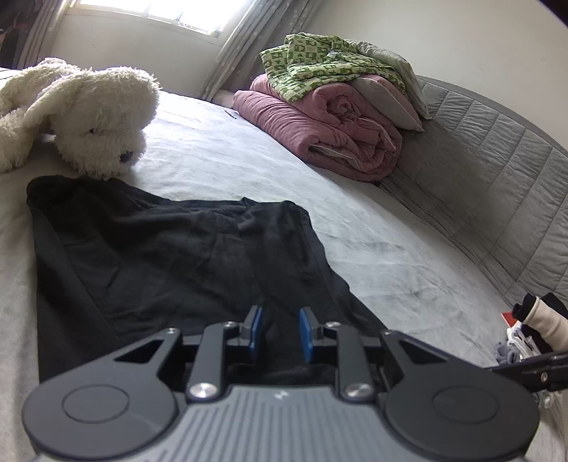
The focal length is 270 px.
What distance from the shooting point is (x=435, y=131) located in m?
0.92

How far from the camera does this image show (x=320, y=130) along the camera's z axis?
0.77 m

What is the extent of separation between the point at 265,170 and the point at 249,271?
1.079 ft

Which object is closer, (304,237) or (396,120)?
(304,237)

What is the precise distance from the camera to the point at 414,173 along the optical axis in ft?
3.16

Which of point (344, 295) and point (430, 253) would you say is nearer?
point (344, 295)

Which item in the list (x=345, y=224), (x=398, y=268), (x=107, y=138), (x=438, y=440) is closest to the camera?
(x=438, y=440)

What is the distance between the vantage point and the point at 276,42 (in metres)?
1.77

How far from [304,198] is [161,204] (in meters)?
0.28

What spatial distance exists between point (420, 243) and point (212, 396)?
64.4 cm

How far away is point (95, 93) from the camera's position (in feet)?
0.56

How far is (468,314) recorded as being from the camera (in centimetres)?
38.3

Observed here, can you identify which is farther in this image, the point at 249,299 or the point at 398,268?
the point at 398,268

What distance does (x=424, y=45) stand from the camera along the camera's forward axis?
99.3cm

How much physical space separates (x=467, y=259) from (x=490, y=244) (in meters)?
0.11

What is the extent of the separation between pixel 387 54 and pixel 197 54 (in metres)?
1.64

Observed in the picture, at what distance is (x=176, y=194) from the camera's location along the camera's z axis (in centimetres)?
26.2

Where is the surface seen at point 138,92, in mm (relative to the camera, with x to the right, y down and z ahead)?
(-145, -160, 207)

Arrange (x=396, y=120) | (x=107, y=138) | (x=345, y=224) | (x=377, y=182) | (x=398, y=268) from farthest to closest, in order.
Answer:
1. (x=377, y=182)
2. (x=396, y=120)
3. (x=345, y=224)
4. (x=398, y=268)
5. (x=107, y=138)

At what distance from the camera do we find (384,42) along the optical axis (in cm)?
120.5

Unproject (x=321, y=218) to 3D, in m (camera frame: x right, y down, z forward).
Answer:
(0.065, -0.049, 0.410)

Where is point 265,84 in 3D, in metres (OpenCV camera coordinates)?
(-0.062, -0.691, 0.955)

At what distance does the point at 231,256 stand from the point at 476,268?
2.842 ft
